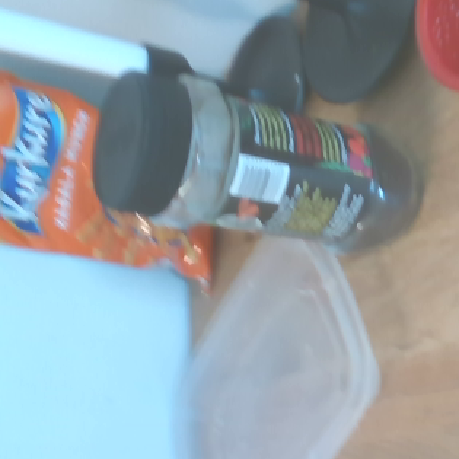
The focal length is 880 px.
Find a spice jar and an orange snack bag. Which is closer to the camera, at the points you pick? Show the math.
Spice jar: pixel (190, 153), depth ≈ 38.2 cm
Orange snack bag: pixel (18, 188), depth ≈ 60.7 cm
Comparison: 38.2 < 60.7
Closer: spice jar
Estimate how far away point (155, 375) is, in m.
0.635
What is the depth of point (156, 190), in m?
0.382
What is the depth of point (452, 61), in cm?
34.1
